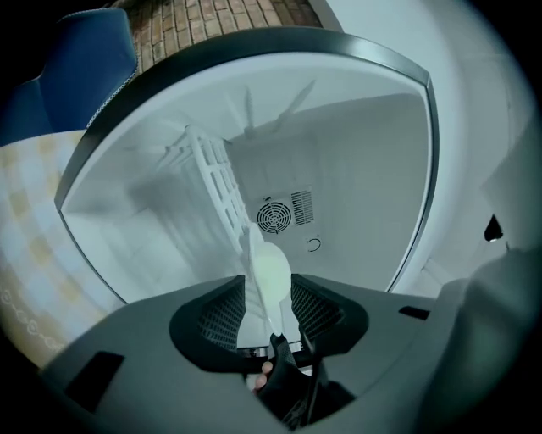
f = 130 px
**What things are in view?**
In view are a white compartment, a white slotted rack, a round vent, a pale rounded object, a checked cloth, a blue chair-like object, a brick-patterned surface and part of the gripper.

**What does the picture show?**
A wide-angle view from a gripper shows a pale, rounded object held in front of an open white compartment with a white rack and a round vent inside.

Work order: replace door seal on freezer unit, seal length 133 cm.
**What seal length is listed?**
The listed seal length is 133 cm.

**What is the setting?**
It is an indoor space with a brick-patterned surface, a checked cloth and an open white compartment that looks like a fridge or freezer.

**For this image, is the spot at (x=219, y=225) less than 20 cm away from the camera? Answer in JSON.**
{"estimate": false}

